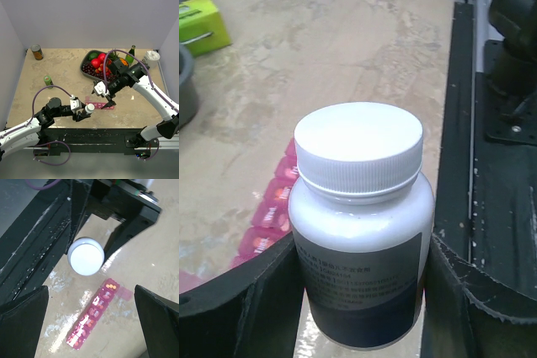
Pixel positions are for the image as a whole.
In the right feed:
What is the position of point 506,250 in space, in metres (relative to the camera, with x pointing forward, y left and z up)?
(0.307, -0.144, -0.070)

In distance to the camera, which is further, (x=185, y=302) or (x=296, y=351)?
(x=296, y=351)

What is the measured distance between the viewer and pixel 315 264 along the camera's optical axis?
10.4 centimetres

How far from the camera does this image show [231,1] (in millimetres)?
576

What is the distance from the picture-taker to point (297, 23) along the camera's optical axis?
0.536 m

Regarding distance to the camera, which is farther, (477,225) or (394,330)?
(477,225)

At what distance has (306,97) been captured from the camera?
1.442 ft

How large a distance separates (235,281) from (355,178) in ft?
0.138

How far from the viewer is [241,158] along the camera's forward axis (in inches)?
15.20

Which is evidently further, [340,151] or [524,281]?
[524,281]

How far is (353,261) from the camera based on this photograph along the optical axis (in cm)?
9.6

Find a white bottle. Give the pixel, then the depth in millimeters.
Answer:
[361, 223], 92 millimeters

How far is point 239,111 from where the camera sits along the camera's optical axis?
428 mm

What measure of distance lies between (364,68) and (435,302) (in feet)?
1.357

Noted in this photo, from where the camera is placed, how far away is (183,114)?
399mm

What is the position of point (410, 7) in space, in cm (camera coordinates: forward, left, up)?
(56.1, -9.0, 29.6)

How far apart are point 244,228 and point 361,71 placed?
0.268 meters

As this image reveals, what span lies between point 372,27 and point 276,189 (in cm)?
33.3
